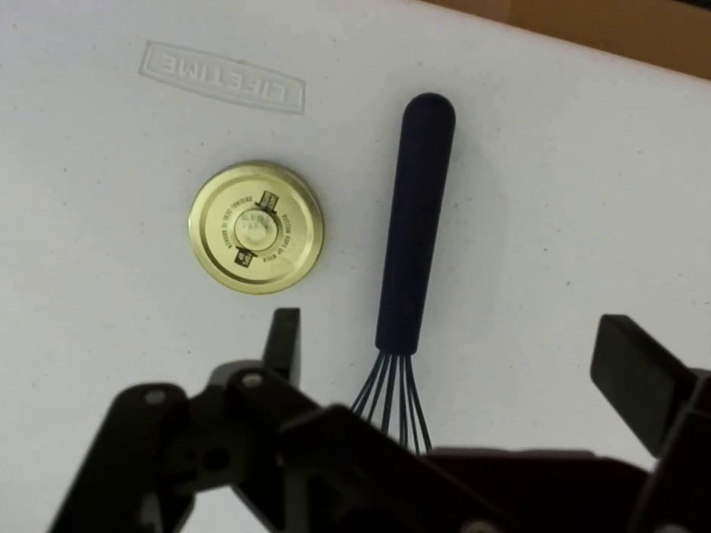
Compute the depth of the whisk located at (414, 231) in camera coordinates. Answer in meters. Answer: Maybe 0.256 m.
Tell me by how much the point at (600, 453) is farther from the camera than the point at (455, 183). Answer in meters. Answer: It's 0.055 m deeper.
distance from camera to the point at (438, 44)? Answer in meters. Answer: The point at (438, 44) sits about 0.254 m away.
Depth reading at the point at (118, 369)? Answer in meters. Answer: 0.295 m from the camera.
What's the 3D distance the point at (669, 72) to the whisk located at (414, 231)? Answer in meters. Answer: Approximately 0.148 m.
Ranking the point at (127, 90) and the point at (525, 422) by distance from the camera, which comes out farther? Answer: My answer is the point at (525, 422).
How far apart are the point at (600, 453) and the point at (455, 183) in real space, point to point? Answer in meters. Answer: That's roughly 0.190 m.
